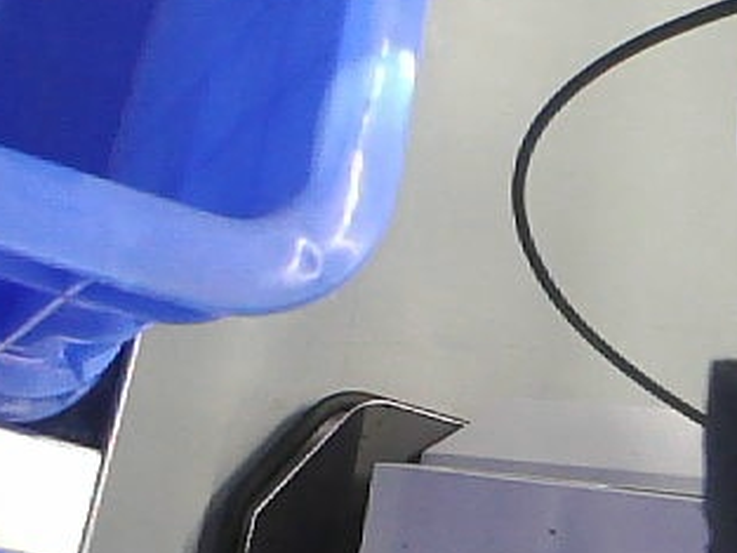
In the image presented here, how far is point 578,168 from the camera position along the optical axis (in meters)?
1.555

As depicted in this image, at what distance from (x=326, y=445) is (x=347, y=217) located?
98.5cm

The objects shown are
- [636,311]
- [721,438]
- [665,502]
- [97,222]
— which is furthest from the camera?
[636,311]

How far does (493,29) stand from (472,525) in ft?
2.802

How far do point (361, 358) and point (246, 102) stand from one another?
1.110 meters

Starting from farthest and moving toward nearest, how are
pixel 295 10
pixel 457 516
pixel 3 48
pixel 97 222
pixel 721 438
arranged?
1. pixel 457 516
2. pixel 3 48
3. pixel 295 10
4. pixel 97 222
5. pixel 721 438

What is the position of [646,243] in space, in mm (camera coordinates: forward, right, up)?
(1557, 360, 45)

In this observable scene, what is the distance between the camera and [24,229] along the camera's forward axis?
16.5cm

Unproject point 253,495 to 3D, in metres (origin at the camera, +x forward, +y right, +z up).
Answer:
(1.186, -0.117, -0.219)

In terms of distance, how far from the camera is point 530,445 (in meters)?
1.112

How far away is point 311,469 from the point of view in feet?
3.790

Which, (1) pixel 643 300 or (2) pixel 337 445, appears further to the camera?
(1) pixel 643 300

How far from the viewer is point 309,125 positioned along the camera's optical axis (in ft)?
0.665

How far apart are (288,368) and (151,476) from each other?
19.4 centimetres

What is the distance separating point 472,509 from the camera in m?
0.934

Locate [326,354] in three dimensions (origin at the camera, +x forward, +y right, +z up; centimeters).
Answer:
(133.2, -4.9, -8.8)

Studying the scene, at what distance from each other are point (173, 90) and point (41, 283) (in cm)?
14.0

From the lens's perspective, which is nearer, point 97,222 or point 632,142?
point 97,222

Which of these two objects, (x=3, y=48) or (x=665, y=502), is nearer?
(x=3, y=48)

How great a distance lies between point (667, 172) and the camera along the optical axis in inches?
62.99

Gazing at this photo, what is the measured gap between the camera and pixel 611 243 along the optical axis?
154.0 cm

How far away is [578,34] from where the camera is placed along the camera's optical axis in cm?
164.6

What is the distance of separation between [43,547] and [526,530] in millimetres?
597
